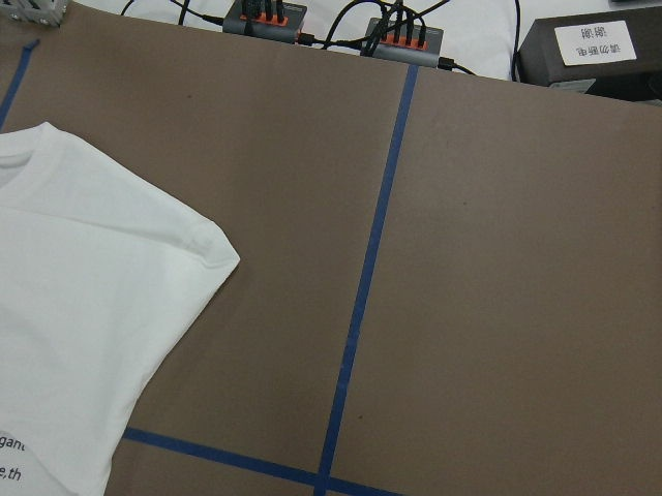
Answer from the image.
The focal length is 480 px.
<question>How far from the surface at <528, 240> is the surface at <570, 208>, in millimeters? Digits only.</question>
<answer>52</answer>
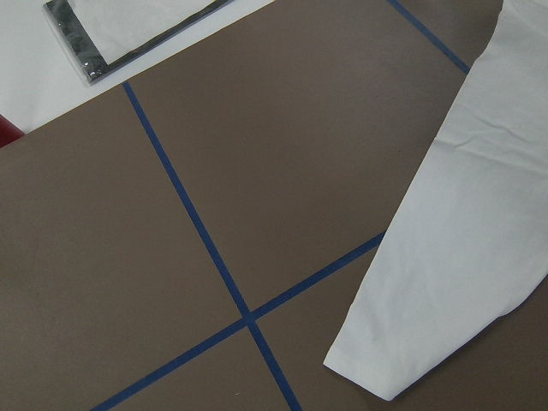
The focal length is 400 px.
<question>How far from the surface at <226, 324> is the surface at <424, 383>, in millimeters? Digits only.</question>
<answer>212</answer>
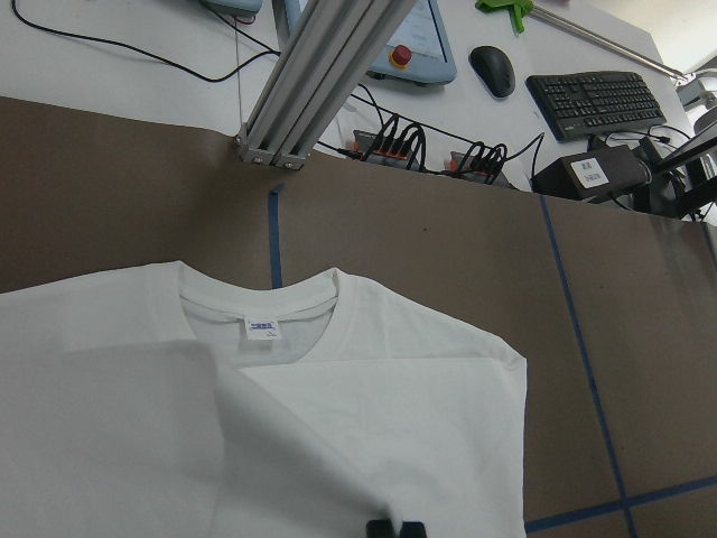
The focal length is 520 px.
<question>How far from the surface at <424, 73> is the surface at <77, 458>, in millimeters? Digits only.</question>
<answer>721</answer>
